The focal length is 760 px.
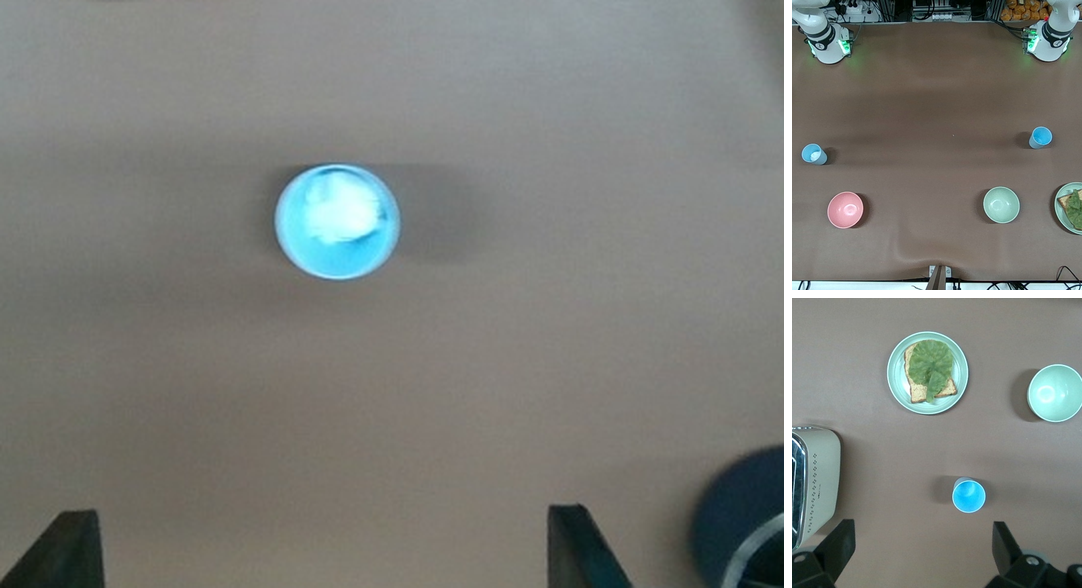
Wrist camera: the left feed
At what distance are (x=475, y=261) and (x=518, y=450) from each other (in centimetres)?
16.3

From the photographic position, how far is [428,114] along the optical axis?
0.551 metres

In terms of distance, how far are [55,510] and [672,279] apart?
21.63 inches

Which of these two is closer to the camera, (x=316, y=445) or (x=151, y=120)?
(x=151, y=120)

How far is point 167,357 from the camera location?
61.6cm

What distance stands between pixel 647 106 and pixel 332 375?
1.036ft

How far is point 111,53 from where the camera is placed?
0.544 m

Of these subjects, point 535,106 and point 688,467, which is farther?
point 688,467

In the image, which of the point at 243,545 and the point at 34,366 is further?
the point at 243,545

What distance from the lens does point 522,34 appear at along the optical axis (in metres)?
0.531

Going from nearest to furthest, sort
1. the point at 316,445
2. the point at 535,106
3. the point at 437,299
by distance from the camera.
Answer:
the point at 535,106
the point at 437,299
the point at 316,445

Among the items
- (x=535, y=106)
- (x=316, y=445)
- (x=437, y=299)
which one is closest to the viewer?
(x=535, y=106)

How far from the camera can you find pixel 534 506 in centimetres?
64.4

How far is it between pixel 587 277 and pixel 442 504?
22.6 cm

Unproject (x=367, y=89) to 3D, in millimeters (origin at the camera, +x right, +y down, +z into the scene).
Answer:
(-18, -150, 546)

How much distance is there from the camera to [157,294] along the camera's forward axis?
600 millimetres

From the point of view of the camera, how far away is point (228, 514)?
657 millimetres

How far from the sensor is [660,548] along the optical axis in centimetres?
65.1

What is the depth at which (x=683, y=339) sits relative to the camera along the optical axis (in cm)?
59.5

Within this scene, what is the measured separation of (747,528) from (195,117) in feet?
1.654

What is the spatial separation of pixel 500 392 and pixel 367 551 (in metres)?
0.184

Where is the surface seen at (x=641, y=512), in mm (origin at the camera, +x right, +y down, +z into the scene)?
(206, 180, 642)

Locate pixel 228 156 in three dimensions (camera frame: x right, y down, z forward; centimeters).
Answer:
(-12.4, -10.5, 56.4)
